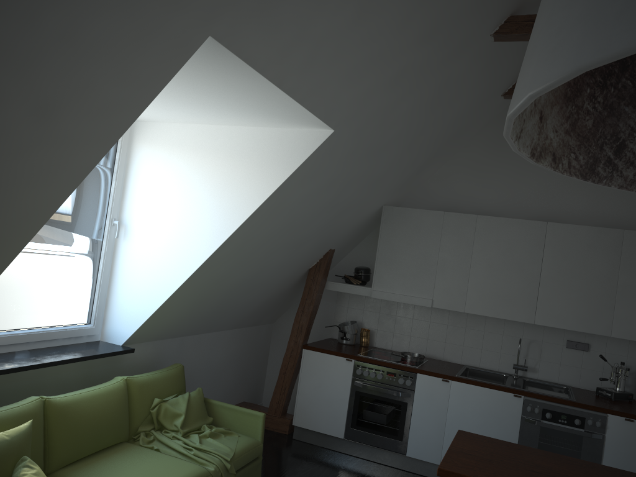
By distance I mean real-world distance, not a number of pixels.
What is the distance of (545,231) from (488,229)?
0.48m

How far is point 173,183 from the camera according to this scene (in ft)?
12.8

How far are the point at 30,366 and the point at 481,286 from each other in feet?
12.0

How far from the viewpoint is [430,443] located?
478 centimetres

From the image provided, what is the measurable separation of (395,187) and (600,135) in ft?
14.8

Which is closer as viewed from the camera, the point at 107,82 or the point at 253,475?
the point at 107,82

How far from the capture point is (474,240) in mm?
5058

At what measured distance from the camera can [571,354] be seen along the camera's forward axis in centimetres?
510

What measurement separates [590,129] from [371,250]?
5164 mm

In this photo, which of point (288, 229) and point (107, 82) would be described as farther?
point (288, 229)

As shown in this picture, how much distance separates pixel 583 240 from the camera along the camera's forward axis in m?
4.72

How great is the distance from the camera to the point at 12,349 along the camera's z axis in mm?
3355

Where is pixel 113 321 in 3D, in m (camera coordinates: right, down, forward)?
(-1.49, 0.60, 4.00)

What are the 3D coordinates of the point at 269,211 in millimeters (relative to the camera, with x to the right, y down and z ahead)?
(-336, -186, 3792)

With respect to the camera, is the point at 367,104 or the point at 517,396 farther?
the point at 517,396

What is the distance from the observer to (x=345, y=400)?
5.09 m

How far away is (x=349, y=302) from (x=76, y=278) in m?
21.3

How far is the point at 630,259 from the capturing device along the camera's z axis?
180 inches

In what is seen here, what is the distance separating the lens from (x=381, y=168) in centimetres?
457

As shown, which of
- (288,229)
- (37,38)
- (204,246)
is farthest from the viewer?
(288,229)

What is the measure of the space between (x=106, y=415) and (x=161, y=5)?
245 cm

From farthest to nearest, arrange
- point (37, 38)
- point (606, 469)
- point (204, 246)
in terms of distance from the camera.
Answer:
1. point (204, 246)
2. point (606, 469)
3. point (37, 38)

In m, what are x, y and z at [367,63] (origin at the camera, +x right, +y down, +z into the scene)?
(0.28, -0.98, 3.09)
